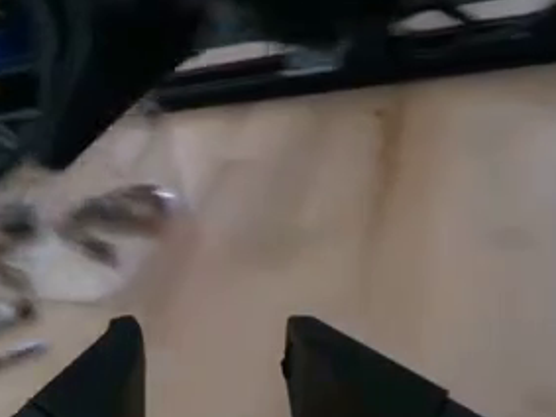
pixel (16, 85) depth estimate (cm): 239.7
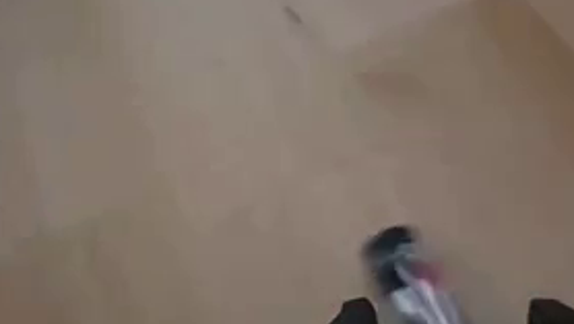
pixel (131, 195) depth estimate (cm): 15.0
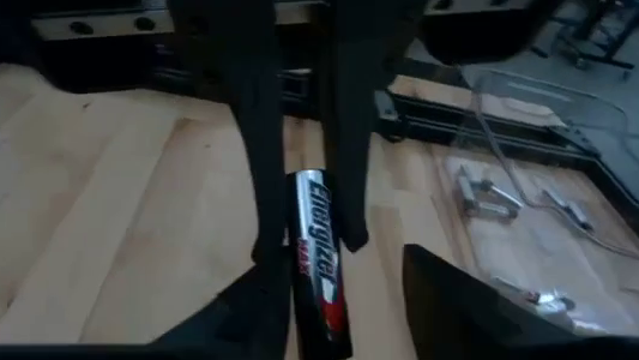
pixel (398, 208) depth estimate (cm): 38.4
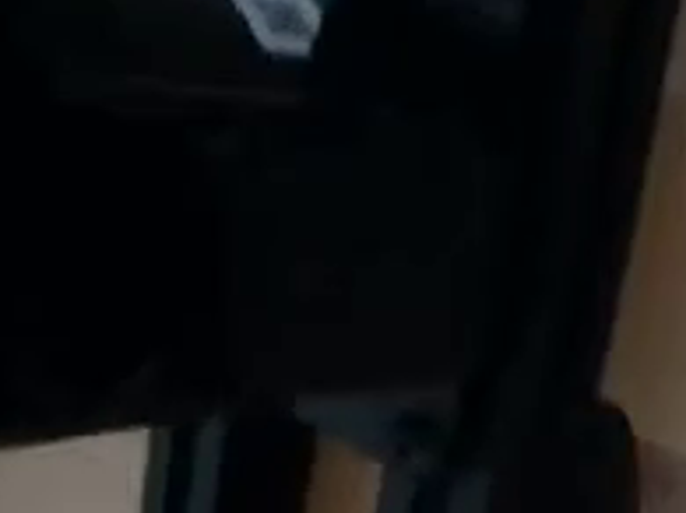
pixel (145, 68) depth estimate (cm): 11.1
